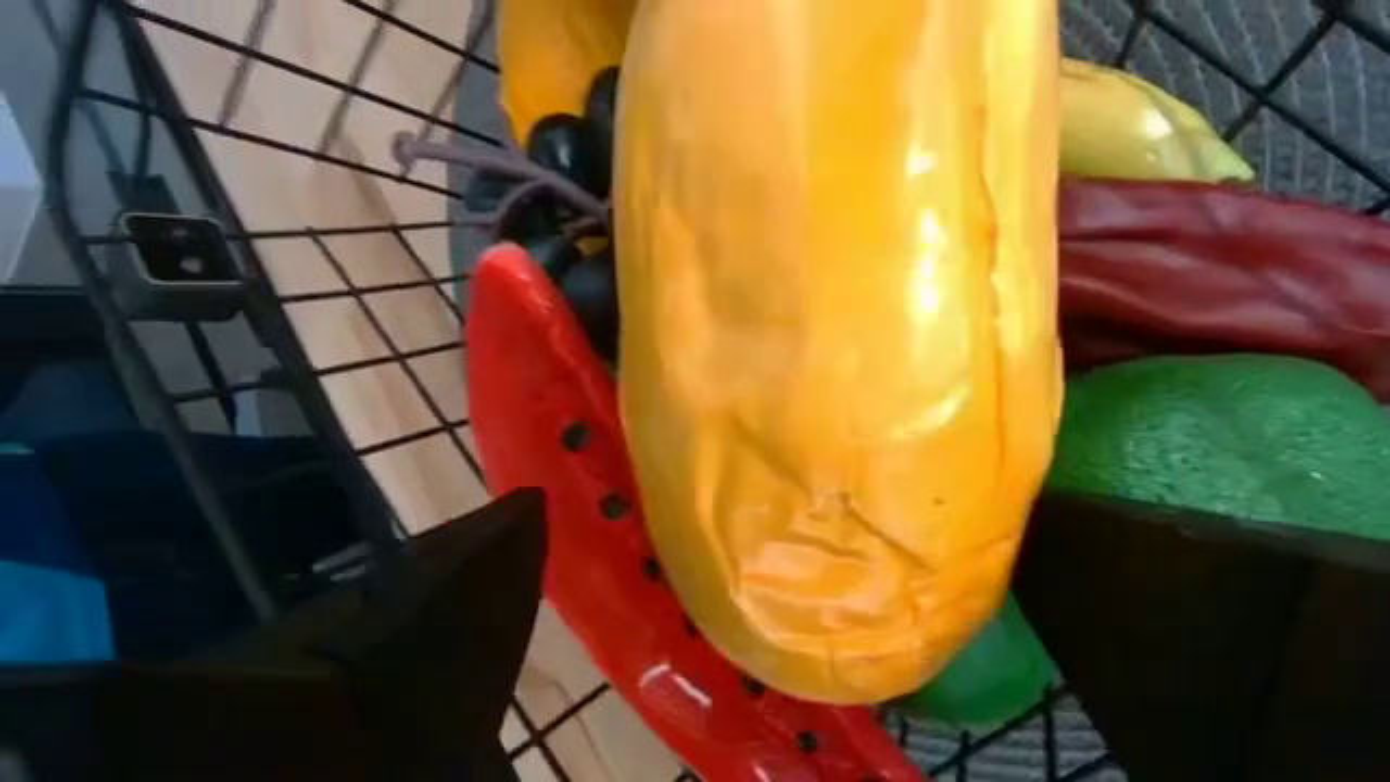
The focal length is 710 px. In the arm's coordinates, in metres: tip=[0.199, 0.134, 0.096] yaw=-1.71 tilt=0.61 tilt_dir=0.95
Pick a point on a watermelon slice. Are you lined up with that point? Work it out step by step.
Watermelon slice: at (563, 455)
Spot straight below the gripper: (776, 510)
Offset right in the picture ≈ -0.037 m
Offset up in the picture ≈ 0.006 m
Picture right, in the arm's axes = (cos(yaw), sin(yaw)) = (cos(-1.71), sin(-1.71)) = (-0.139, -0.990)
Picture up, in the arm's axes = (-sin(yaw), cos(yaw)) = (0.990, -0.139)
Move = offset right · picture right + offset up · picture up = -0.037 · (-0.139, -0.990) + 0.006 · (0.990, -0.139) = (0.011, 0.036) m
Goal = tip + move = (0.199, 0.134) + (0.011, 0.036) = (0.210, 0.170) m
Distance to move = √(0.011² + 0.036²) = 0.038 m
Lined up (within 0.02 m)? 0.038 ≥ 0.02, so no
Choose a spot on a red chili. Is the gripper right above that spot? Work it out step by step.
Red chili: at (1217, 261)
Spot straight below the gripper: (776, 510)
Offset right in the picture ≈ 0.058 m
Offset up in the picture ≈ 0.039 m
Picture right, in the arm's axes = (cos(yaw), sin(yaw)) = (cos(-1.71), sin(-1.71)) = (-0.139, -0.990)
Picture up, in the arm's axes = (-sin(yaw), cos(yaw)) = (0.990, -0.139)
Move = offset right · picture right + offset up · picture up = 0.058 · (-0.139, -0.990) + 0.039 · (0.990, -0.139) = (0.031, -0.063) m
Goal = tip + move = (0.199, 0.134) + (0.031, -0.063) = (0.230, 0.071) m
Distance to move = √(0.031² + (-0.063)²) = 0.070 m
Lined up (within 0.02 m)? 0.070 ≥ 0.02, so no
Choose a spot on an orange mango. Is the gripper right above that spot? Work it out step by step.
Orange mango: at (837, 324)
Spot straight below the gripper: (776, 510)
Offset right in the picture ≈ 0.018 m
Offset up in the picture ≈ 0.029 m
Picture right, in the arm's axes = (cos(yaw), sin(yaw)) = (cos(-1.71), sin(-1.71)) = (-0.139, -0.990)
Picture up, in the arm's axes = (-sin(yaw), cos(yaw)) = (0.990, -0.139)
Move = offset right · picture right + offset up · picture up = 0.018 · (-0.139, -0.990) + 0.029 · (0.990, -0.139) = (0.026, -0.022) m
Goal = tip + move = (0.199, 0.134) + (0.026, -0.022) = (0.225, 0.112) m
Distance to move = √(0.026² + (-0.022)²) = 0.034 m
Lined up (within 0.02 m)? 0.034 ≥ 0.02, so no
